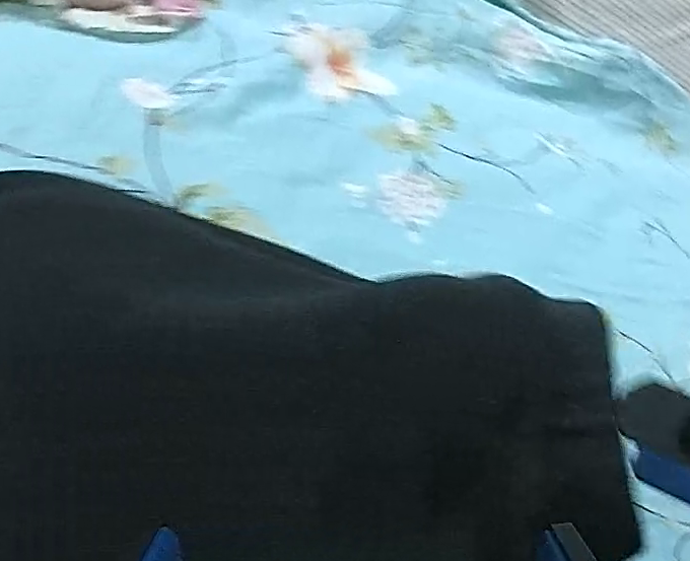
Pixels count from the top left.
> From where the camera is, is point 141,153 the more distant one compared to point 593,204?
Nope
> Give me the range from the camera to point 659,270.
About 46.2 cm
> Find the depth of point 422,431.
About 17.4 cm
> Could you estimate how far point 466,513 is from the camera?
About 17.2 cm
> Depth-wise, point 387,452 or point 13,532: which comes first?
Point 13,532
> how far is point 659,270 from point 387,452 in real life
About 38.4 cm
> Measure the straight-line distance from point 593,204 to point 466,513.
About 37.9 cm
